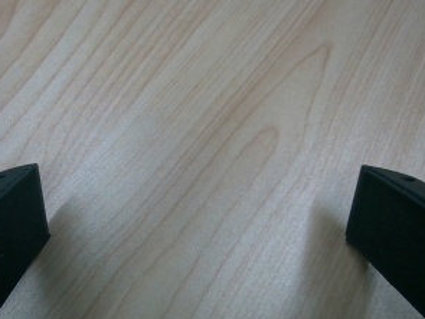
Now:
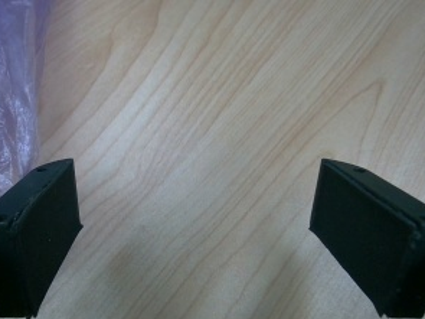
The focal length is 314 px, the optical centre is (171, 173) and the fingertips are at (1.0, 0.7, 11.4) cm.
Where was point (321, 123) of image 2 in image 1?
[264, 93]
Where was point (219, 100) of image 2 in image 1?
[146, 68]
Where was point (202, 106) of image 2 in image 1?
[125, 75]
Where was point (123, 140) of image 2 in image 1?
[27, 120]
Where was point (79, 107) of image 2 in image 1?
out of view
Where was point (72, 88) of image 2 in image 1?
out of view
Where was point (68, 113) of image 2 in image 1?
out of view
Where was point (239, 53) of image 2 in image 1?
[170, 12]
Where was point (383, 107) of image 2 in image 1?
[331, 74]
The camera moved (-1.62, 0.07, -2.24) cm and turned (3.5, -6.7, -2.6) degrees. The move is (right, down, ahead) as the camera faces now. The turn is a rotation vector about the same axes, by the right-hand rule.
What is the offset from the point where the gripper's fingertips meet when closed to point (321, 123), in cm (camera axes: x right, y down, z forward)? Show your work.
Same point in image 1: (264, 93)
Lens distortion: small
Corrected for the turn = (264, 93) rotated by (-3.5, 6.7, 2.6) degrees = (307, 115)
Disparity in x = 307 − 321 = -14 px
Pixels from centre = 307 − 171 = 136 px
Depth = (focal length × move right − pixels from centre × move ahead) / disparity = (314 × (-1.62) − 136 × (-2.24)) / (-14) = (-508.68 − (-304.64)) / (-14) = -204.04 / (-14) = 14.6 cm
Right of the camera = (x − centre x) × depth / focal length = (321 − 171) × 14.6 / 314 = 7.0 cm
Down from the camera = (y − centre y) × depth / focal length = (123 − 173) × 14.6 / 314 = -2.3 cm
From the fingertips = (right, down, depth) − fingertips = (7.0, -2.3, 14.6) − (1.0, 0.7, 11.4) = (6.0, -3.0, 3.2) cm
Between the fingers? no
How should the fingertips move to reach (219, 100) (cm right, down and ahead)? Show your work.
Same point in image 1: (146, 68)
Lens distortion: small
Corrected for the turn = (146, 68) rotated by (-3.5, 6.7, 2.6) degrees = (187, 89)
Disparity in x = 187 − 219 = -32 px
Pixels from centre = 187 − 171 = 16 px
Depth = (focal length × move right − pixels from centre × move ahead) / disparity = (314 × (-1.62) − 16 × (-2.24)) / (-32) = (-508.68 − (-35.84)) / (-32) = -472.84 / (-32) = 14.8 cm
Right of the camera = (x − centre x) × depth / focal length = (219 − 171) × 14.8 / 314 = 2.3 cm
Down from the camera = (y − centre y) × depth / focal length = (100 − 173) × 14.8 / 314 = -3.4 cm
From the fingertips = (right, down, depth) − fingertips = (2.3, -3.4, 14.8) − (1.0, 0.7, 11.4) = (1.3, -4.1, 3.4) cm
Between the fingers? no
